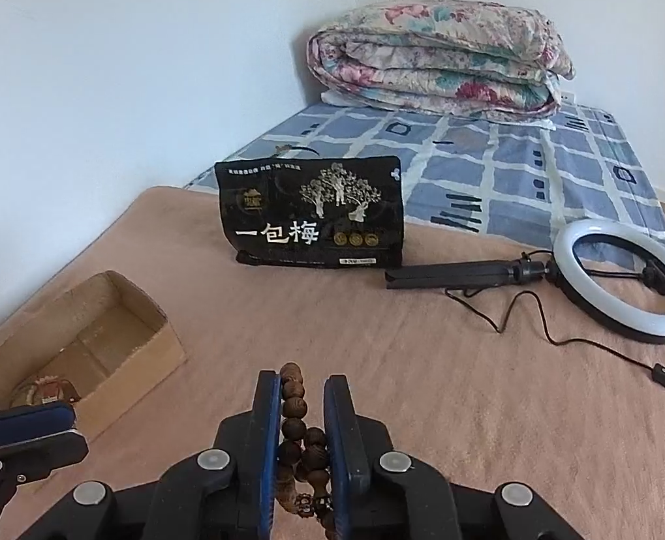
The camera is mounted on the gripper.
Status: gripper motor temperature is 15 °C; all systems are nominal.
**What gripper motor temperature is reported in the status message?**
15 °C

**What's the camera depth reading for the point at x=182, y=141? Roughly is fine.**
~0.79 metres

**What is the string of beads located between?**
The two gripper jaws.

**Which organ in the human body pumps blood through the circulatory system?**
The heart.

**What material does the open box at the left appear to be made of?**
The open box appears to be made of cardboard.

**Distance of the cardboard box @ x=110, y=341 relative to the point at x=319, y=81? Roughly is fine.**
~1.09 metres

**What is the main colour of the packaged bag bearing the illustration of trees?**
The bag is mainly black.

